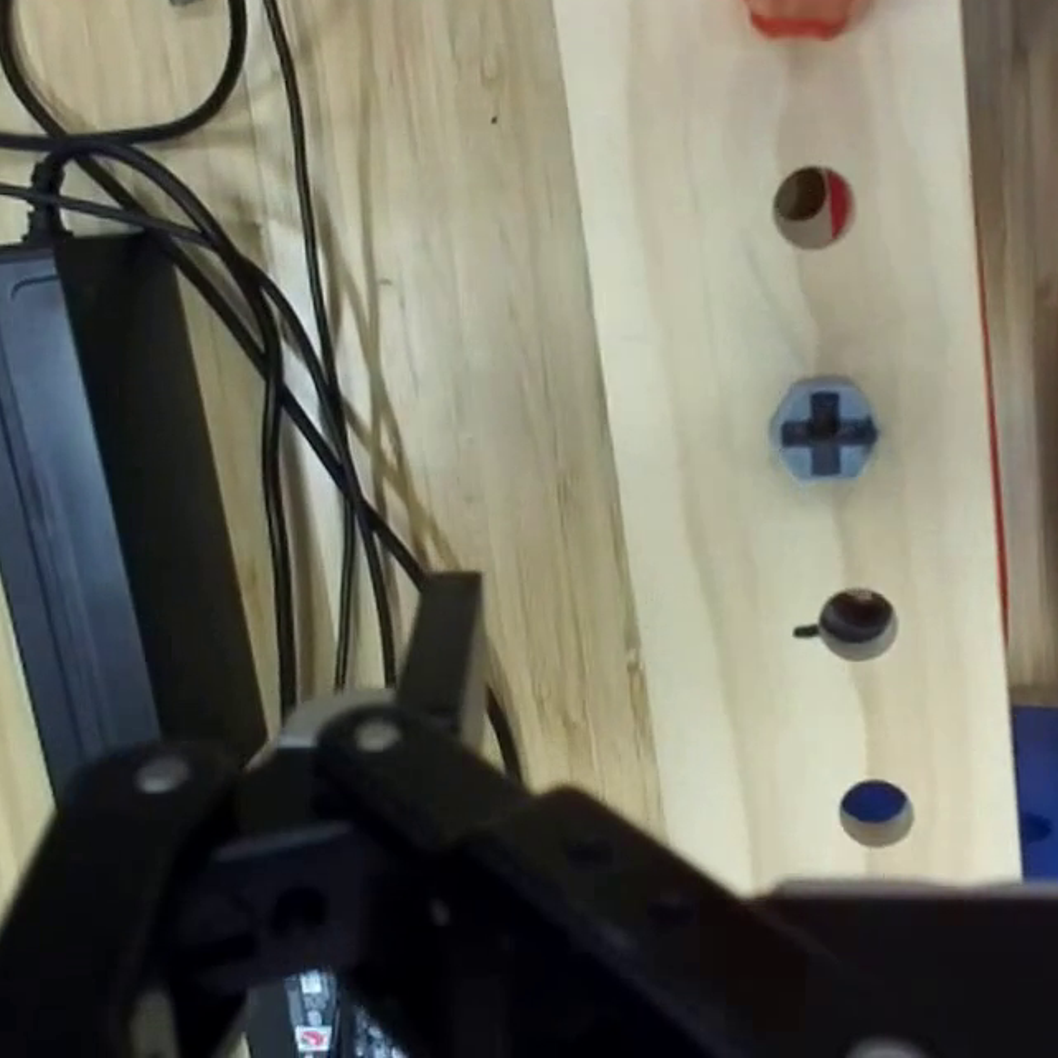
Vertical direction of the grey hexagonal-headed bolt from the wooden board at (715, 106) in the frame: down
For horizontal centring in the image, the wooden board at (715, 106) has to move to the left.
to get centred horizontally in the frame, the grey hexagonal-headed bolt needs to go left.
